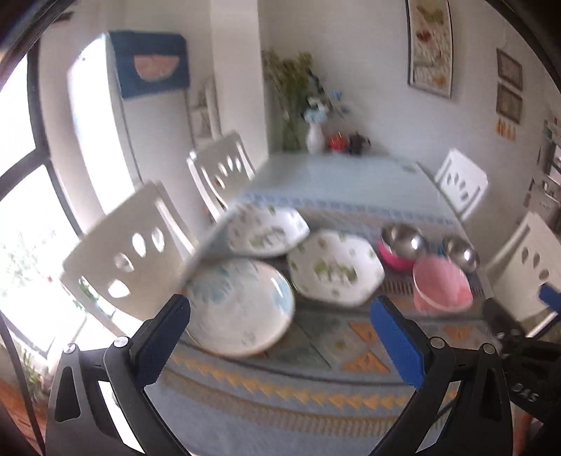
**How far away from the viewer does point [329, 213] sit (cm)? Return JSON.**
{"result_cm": 60.0}

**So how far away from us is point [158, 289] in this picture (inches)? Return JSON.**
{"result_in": 18.8}

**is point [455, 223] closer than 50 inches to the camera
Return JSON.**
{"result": true}

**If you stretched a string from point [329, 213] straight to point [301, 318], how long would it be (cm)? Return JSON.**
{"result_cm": 33.7}

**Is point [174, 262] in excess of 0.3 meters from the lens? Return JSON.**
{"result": true}

